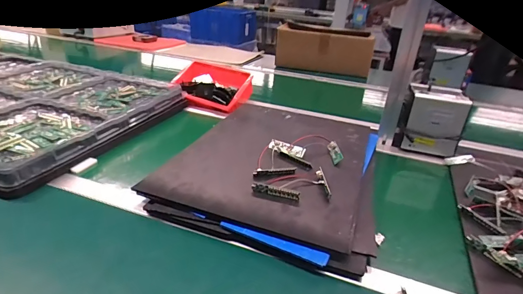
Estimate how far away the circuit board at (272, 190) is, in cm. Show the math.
Edge pixels: (251, 186), (299, 196)
Actual size ≈ 8.4 cm
Size in pixels = √((299 - 251)² + (196 - 186)²) = 49 px
Focal length ≈ 320 px
Depth = focal length × actual size / size in pixels = 320 × 8.4 / 49 = 54.9 cm
